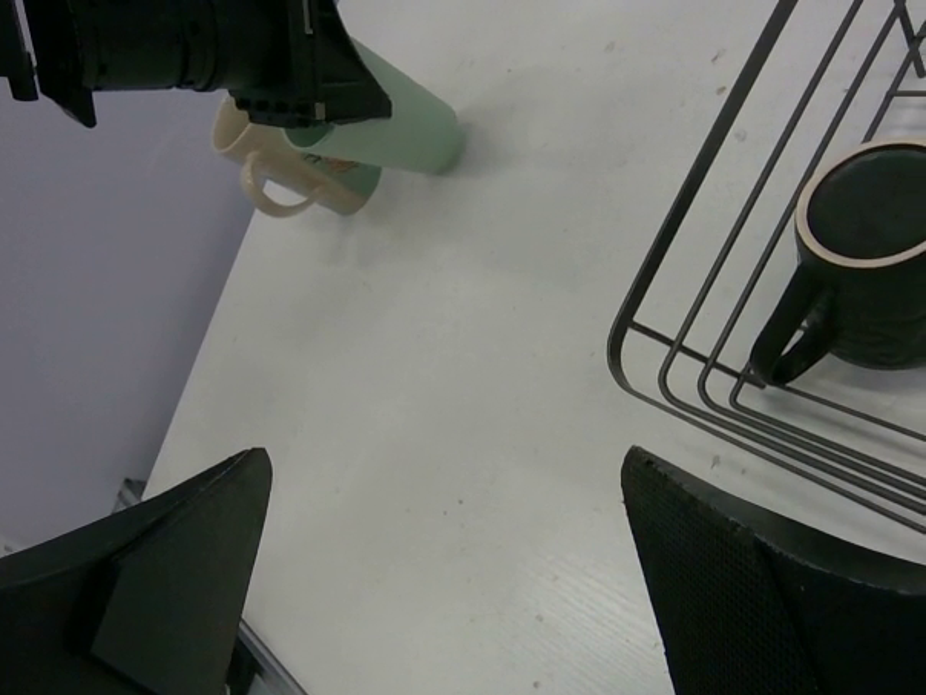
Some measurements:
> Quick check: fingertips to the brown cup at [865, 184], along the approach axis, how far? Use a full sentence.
Projected onto the approach axis, the distance from the fingertips to the brown cup at [865, 184] comes to 103 millimeters.
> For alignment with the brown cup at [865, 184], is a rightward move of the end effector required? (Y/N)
Y
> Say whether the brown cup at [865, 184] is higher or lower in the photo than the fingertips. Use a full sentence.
In the photo, the brown cup at [865, 184] appears higher than the fingertips.
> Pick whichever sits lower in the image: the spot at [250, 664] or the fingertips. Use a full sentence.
The spot at [250, 664] is lower in the image.
